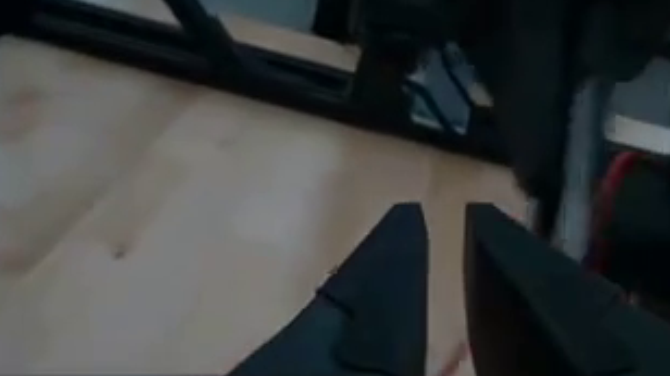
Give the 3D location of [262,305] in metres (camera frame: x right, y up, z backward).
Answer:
(-0.042, -0.069, -0.432)

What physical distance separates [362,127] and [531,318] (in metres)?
0.561

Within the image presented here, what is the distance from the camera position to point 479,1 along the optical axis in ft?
0.651

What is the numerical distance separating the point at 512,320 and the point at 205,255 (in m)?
0.394

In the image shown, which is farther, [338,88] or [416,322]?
[338,88]

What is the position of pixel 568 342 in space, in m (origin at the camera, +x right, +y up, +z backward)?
(0.021, -0.014, -0.064)

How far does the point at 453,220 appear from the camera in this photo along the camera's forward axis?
1.764 feet

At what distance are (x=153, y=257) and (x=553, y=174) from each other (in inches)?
13.03

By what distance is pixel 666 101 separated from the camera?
2.813 metres

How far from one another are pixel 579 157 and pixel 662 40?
0.047 m

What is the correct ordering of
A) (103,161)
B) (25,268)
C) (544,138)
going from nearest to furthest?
(544,138) < (25,268) < (103,161)

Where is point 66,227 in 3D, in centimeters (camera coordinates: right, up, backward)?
(-16.8, -2.3, -45.8)

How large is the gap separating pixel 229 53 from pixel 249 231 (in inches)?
8.39

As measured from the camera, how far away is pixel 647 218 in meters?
0.147

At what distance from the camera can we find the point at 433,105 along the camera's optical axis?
0.636 m

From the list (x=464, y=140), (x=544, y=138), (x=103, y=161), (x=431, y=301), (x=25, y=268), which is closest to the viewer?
(x=544, y=138)

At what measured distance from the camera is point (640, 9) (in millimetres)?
179

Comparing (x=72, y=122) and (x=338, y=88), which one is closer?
(x=72, y=122)

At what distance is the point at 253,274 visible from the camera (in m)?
0.452

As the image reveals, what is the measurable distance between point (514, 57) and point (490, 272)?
0.369 ft

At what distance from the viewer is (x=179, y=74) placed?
25.34 inches

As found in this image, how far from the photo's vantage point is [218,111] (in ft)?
1.994

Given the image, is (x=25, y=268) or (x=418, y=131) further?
(x=418, y=131)
